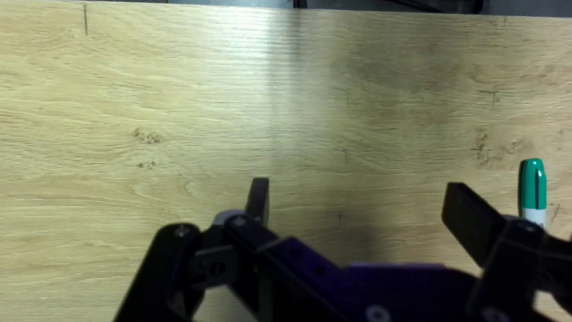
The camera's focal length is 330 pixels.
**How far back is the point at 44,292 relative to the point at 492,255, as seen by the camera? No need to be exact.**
23 cm

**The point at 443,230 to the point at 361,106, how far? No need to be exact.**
16 cm

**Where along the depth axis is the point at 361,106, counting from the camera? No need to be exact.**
32 cm

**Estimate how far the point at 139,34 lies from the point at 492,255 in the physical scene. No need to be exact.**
31 cm

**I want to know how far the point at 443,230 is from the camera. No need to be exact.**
35 cm

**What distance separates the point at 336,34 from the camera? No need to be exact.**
31 cm

